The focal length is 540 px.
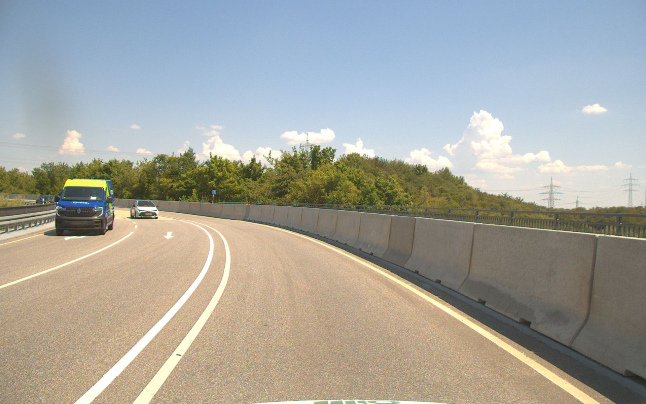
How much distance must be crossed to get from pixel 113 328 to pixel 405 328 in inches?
138

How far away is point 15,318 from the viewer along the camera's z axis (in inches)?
284

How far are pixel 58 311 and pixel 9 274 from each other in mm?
4845

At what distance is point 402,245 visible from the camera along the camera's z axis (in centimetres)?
1335

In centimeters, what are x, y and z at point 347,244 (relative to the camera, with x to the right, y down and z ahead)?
(66, 151, 1890)

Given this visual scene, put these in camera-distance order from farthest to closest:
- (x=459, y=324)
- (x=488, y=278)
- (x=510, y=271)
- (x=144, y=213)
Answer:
1. (x=144, y=213)
2. (x=488, y=278)
3. (x=510, y=271)
4. (x=459, y=324)

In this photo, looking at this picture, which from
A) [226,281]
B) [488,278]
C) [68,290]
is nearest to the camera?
[488,278]

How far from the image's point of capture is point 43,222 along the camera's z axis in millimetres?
29502

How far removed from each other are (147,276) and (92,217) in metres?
15.0

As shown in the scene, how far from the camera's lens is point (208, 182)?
7459 centimetres

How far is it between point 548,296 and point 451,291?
114 inches

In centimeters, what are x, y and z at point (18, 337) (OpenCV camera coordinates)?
(-351, 149, 616)

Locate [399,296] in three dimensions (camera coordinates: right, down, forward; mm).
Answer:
(1165, 1521, 8903)

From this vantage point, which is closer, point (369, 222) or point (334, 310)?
point (334, 310)

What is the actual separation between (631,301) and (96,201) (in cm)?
2438

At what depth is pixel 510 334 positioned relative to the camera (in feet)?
20.8

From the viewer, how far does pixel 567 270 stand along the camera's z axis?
6.15 metres

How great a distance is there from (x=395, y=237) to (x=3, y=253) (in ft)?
37.6

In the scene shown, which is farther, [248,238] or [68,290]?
[248,238]

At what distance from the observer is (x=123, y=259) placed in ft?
48.1

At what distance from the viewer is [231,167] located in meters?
75.9

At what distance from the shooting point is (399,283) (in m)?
10.3

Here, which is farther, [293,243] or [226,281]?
[293,243]
